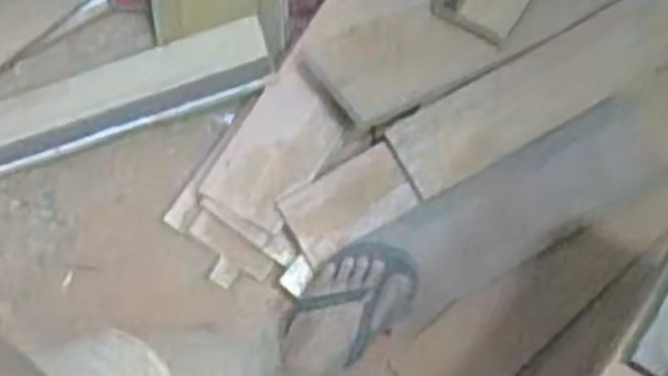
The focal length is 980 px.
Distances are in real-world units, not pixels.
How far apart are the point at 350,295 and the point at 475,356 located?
0.639 feet

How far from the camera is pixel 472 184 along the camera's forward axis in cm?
126.6

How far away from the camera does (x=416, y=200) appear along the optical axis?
4.169ft

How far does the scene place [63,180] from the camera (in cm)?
144.4

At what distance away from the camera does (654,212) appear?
4.100 ft

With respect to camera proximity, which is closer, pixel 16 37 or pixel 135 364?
pixel 135 364

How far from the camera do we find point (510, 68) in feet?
4.265

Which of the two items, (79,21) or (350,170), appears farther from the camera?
(79,21)

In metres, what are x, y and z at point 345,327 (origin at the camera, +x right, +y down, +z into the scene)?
(0.015, 0.174, 1.238)

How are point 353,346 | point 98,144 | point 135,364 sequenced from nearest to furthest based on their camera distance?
point 135,364
point 353,346
point 98,144

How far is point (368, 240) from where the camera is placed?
1277 mm

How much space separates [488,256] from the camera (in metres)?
1.292

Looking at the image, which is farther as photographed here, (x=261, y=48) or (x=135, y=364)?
(x=261, y=48)

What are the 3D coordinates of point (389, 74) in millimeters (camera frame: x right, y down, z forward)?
(74, -153, 1324)

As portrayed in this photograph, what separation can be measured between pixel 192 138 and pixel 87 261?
22.7 cm

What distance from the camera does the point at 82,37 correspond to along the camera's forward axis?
1.494m

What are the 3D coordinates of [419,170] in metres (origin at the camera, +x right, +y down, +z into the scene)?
(0.112, -0.023, 1.285)

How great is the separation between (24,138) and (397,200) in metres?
0.539

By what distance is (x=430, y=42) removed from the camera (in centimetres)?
132.9

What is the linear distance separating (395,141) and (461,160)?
93 millimetres

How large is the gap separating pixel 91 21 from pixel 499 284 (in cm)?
72.0

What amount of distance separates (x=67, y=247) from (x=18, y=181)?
129 mm

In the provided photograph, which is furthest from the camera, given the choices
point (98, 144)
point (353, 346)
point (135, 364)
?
point (98, 144)
